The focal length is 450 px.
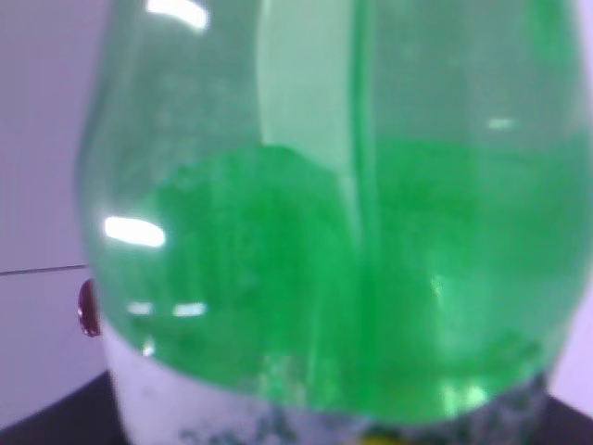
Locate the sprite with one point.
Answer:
[334, 233]

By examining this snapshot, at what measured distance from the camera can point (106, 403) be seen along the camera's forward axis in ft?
0.232

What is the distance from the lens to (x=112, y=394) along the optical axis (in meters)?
0.073

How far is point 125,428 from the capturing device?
64 mm

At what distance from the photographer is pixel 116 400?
71 millimetres

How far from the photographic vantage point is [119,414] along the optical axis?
0.220ft

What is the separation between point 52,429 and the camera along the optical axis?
0.202ft

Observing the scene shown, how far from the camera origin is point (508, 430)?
64 mm

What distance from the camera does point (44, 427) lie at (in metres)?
0.062
